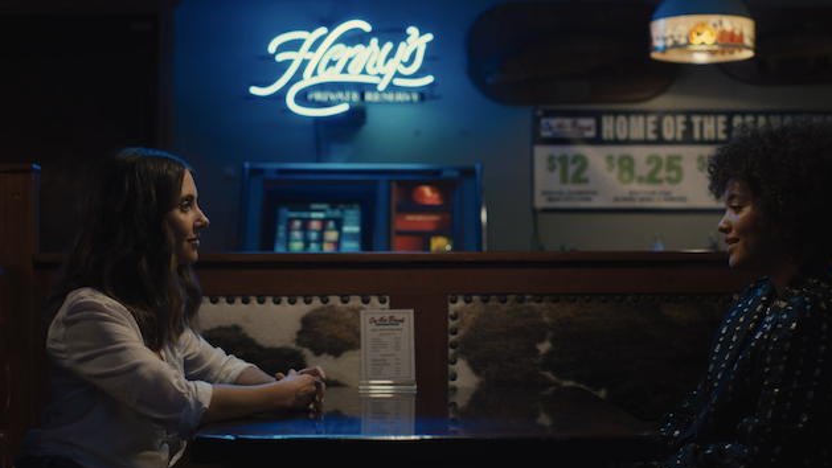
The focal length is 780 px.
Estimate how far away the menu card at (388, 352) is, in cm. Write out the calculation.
Edges: (388, 309), (387, 395)
Physical size ≈ 25.6 cm
Size in the image = √((388 − 387)² + (395 − 309)²) = 86 px
Distance = focal length × physical size / size in the image = 780 × 25.6 / 86 = 232.2 cm
